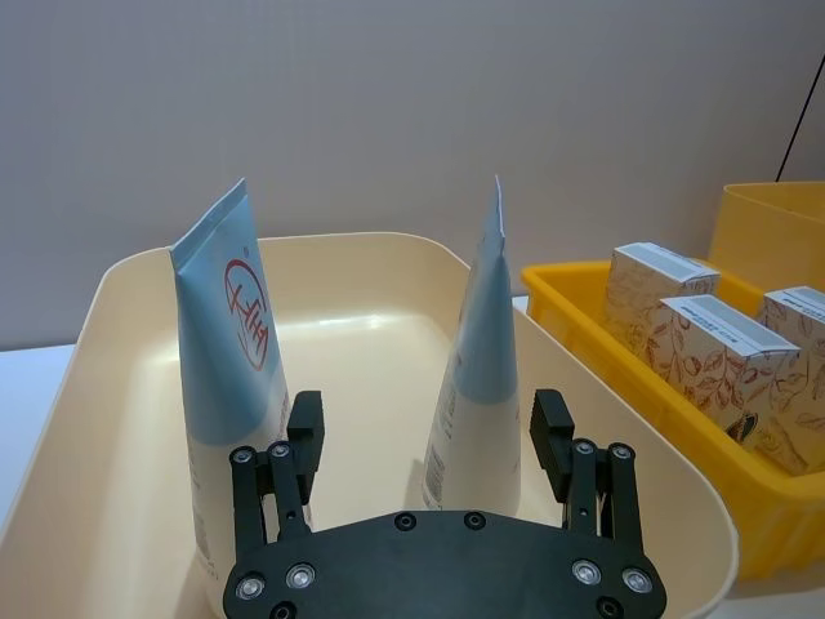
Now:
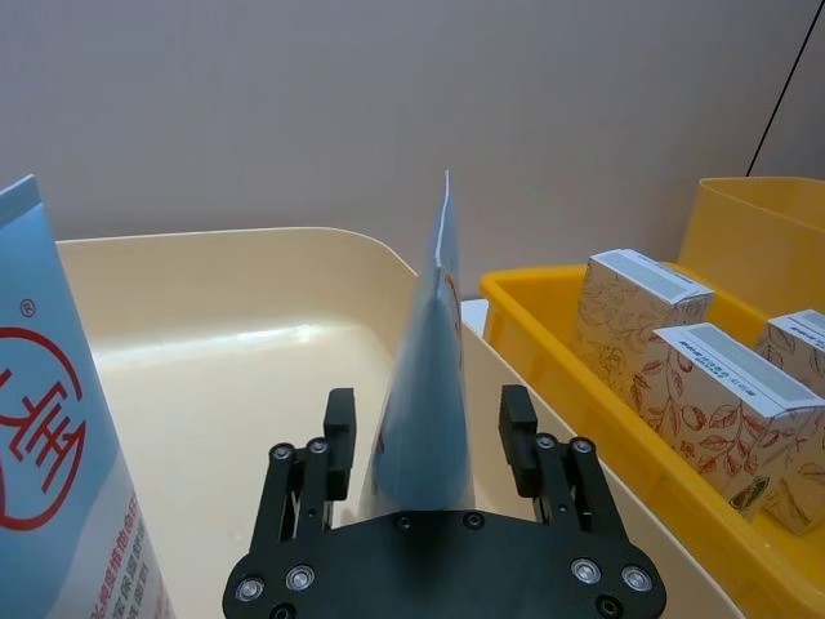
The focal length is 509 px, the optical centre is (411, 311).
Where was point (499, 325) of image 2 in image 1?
[539, 308]
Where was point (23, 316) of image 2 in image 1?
[244, 255]
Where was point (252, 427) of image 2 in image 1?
[336, 389]
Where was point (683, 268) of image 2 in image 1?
[712, 266]
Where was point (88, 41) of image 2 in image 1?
[219, 94]
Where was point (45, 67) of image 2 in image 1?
[189, 115]
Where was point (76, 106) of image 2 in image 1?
[207, 142]
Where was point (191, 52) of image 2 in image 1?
[291, 97]
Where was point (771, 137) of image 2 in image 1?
[797, 144]
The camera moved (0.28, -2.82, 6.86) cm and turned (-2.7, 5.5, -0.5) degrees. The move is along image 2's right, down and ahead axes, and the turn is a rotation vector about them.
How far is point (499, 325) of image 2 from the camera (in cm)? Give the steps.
Match in image 1: (539, 308)
Lens distortion: small
With the camera's turn undone = (539, 308) rotated by (2.7, -5.5, 0.5) degrees = (488, 285)
Shift in y = 285 - 325 = -40 px
Pixels from centre = 285 - 311 = -26 px
Depth = (focal length * move down - pixels from centre * move ahead) / shift = (509 * (-2.82) - (-26) * 6.86) / (-40) = (-1435.38 - (-178.36)) / (-40) = -1257.02 / (-40) = 31.4 cm
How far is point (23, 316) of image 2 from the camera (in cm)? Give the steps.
Match in image 1: (244, 255)
Lens distortion: small
With the camera's turn undone = (244, 255) rotated by (2.7, -5.5, 0.5) degrees = (187, 226)
Shift in x = 187 - 23 = 164 px
Pixels from centre = 187 - 411 = -224 px
Depth = (focal length * move right - pixels from centre * move ahead) / shift = (509 * 0.28 - (-224) * 6.86) / 164 = (142.52 - (-1536.64)) / 164 = 1679.16 / 164 = 10.2 cm
